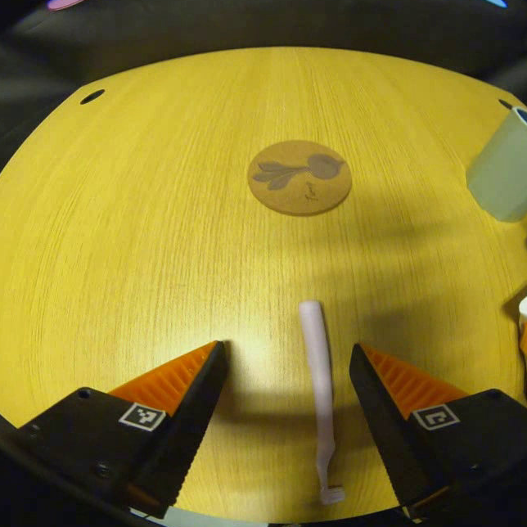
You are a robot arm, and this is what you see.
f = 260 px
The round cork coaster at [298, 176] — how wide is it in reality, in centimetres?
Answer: 8.4
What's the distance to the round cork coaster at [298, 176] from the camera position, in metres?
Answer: 0.199
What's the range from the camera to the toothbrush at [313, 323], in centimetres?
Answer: 14.5
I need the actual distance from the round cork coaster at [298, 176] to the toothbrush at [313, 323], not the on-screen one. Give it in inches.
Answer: 5.0
